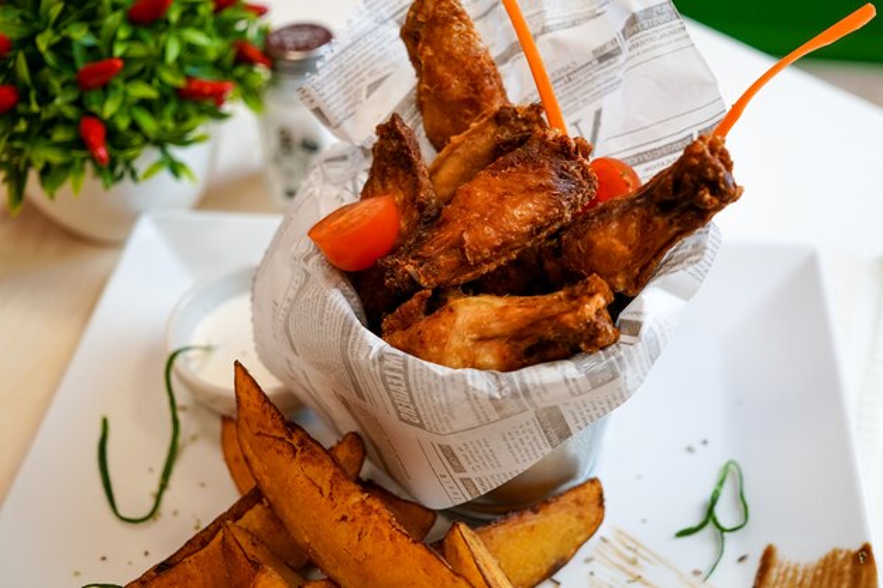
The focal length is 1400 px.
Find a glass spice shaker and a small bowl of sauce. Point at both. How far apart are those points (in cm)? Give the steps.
Glass spice shaker: at (289, 110), depth ~ 66.3 cm
Small bowl of sauce: at (220, 340), depth ~ 59.6 cm
Difference in the image plane ~ 10.9 cm
Depth difference = 66.3 - 59.6 = 6.7 cm
Straight-line distance = sqrt(difference in the image plane**2 + depth difference**2) = sqrt(10.9**2 + 6.7**2) = 12.8 cm
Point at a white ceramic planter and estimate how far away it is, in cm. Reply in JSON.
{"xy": [124, 196], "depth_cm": 65.4}
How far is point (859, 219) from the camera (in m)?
0.69
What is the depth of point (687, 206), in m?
0.45
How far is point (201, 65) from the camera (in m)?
0.66
